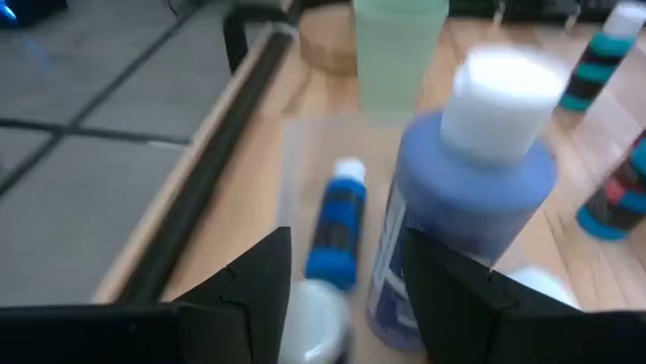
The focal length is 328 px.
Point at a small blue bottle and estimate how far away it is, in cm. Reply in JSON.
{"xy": [339, 228], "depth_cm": 21.1}
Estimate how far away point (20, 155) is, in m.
1.65
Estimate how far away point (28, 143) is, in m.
1.72
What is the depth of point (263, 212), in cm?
26.4
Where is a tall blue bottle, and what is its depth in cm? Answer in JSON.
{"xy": [475, 202], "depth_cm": 8.9}
